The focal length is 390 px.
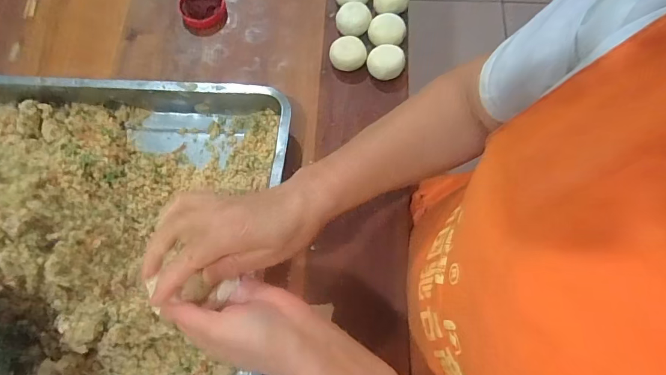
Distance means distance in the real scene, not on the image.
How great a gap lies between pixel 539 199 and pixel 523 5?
57.67 inches

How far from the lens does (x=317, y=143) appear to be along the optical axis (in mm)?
518

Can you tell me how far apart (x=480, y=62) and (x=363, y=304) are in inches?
11.05

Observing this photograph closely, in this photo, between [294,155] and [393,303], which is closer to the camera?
[393,303]

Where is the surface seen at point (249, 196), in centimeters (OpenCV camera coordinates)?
(-7.2, 0.8, 33.4)

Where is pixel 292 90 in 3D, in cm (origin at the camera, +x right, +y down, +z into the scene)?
(-5.7, -13.5, 54.5)

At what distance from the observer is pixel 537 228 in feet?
0.723

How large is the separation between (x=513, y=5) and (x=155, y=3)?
4.193 feet

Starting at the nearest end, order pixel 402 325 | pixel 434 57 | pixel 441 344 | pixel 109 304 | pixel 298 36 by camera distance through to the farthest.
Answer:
1. pixel 441 344
2. pixel 109 304
3. pixel 402 325
4. pixel 298 36
5. pixel 434 57

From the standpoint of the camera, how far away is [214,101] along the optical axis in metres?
0.500

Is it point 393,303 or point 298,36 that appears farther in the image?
point 298,36

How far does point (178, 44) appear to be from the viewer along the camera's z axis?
562 millimetres

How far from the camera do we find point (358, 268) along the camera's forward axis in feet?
1.517

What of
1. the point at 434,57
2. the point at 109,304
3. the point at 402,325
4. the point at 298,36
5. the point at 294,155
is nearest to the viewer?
the point at 109,304

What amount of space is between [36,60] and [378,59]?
0.501 meters

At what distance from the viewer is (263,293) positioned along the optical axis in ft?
1.079

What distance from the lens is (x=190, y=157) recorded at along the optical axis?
19.91 inches

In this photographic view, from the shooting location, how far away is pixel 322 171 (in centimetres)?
36.6

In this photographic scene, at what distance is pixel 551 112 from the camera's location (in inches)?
9.82

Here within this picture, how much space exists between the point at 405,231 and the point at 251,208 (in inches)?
9.01

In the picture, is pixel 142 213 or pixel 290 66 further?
pixel 290 66

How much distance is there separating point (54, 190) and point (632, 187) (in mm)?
458

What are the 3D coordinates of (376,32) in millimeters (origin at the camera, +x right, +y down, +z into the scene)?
(61, -219, 563)
